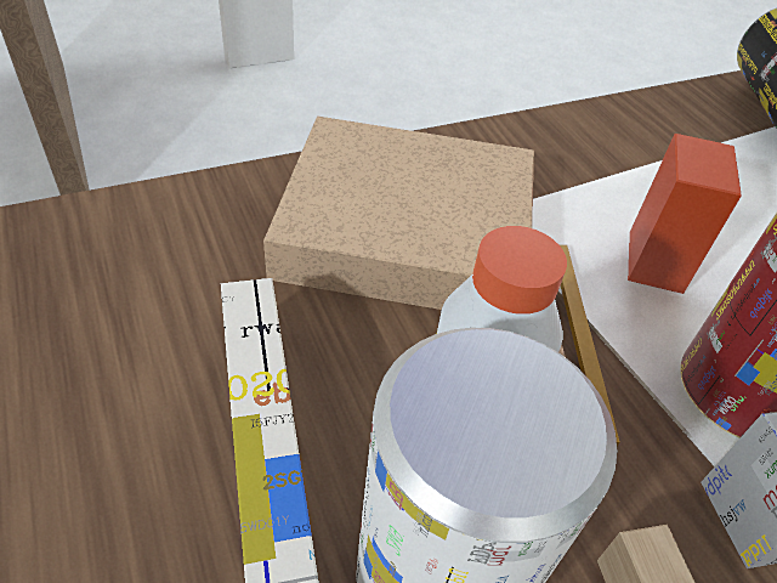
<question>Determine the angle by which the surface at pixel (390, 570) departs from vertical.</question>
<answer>0 deg</answer>
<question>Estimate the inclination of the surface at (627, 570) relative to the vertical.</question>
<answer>0 deg</answer>
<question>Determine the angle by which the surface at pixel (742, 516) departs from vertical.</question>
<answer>0 deg</answer>
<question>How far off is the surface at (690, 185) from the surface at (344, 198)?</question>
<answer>18 cm</answer>
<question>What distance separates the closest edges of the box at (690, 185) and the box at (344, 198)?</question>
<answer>6 cm</answer>
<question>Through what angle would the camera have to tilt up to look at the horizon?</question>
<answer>47 deg</answer>
